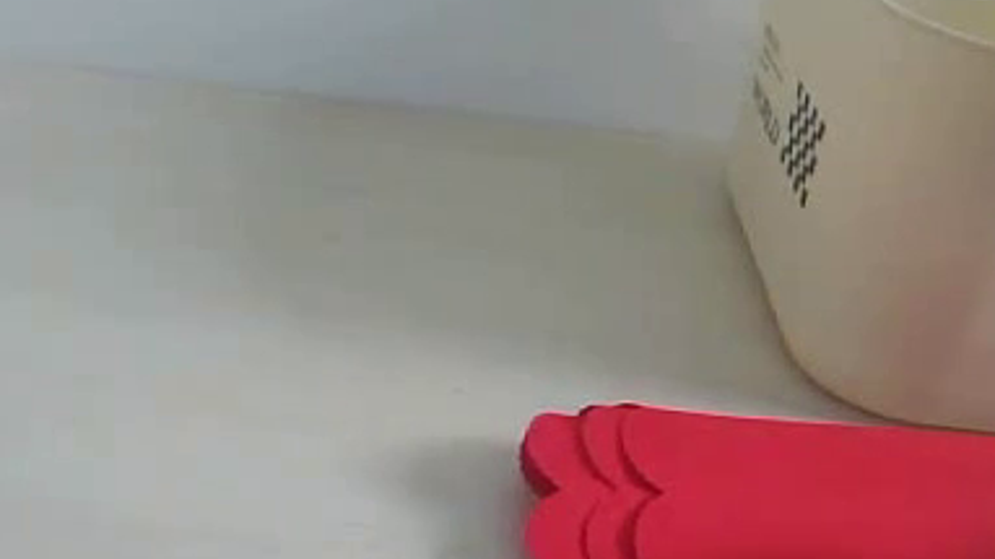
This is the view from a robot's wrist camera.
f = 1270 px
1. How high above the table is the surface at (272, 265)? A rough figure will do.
About 0 cm.
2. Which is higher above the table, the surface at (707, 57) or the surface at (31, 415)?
The surface at (707, 57).
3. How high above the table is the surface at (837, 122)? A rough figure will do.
About 9 cm.
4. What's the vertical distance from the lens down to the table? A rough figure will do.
About 27 cm.
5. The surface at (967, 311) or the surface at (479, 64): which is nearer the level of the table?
The surface at (479, 64).
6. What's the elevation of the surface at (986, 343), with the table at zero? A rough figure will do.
About 4 cm.
